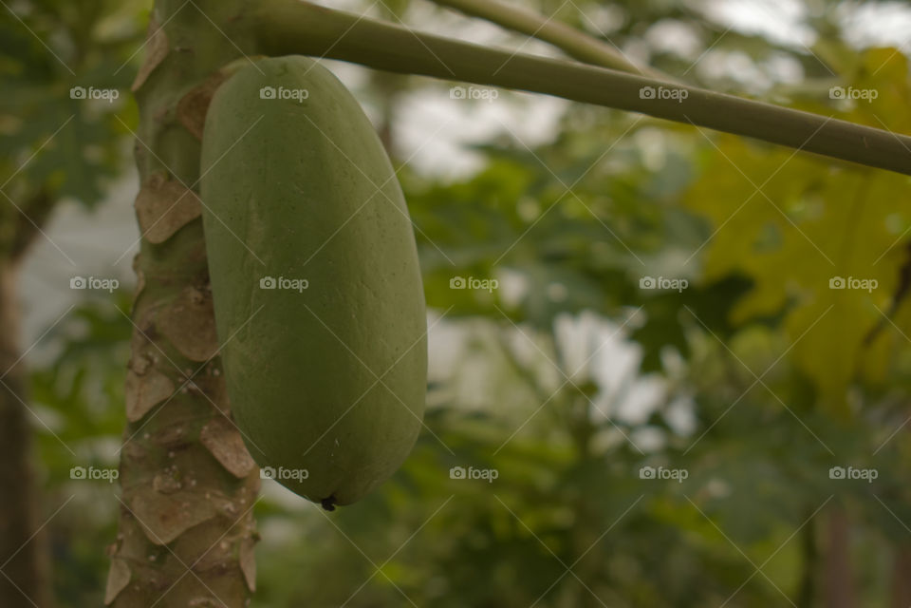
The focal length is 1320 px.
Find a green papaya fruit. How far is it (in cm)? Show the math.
Location: (311, 280)
Edges: (273, 60), (349, 501)
Size in the image = sqrt((349 - 273)^2 + (501 - 60)^2) = 448 px
Actual size ≈ 24.5 cm
Depth = focal length * actual size / size in the image = 1320 * 24.5 / 448 = 72.2 cm
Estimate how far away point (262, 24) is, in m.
0.784
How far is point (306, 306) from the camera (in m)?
0.710
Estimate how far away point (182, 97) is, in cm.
77.9
